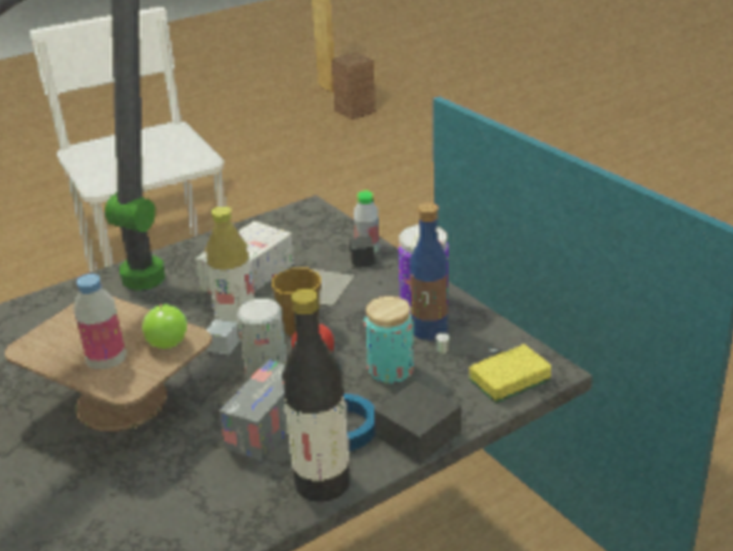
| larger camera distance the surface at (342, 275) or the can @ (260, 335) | The surface at (342, 275) |
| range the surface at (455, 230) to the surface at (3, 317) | 1.02 metres |
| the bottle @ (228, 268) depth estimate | 1.53 metres |
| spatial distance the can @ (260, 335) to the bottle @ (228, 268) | 0.15 metres |
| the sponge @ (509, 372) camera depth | 1.44 metres |
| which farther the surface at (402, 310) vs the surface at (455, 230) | The surface at (455, 230) |
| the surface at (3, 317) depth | 1.69 metres |
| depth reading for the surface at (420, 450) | 1.31 metres |
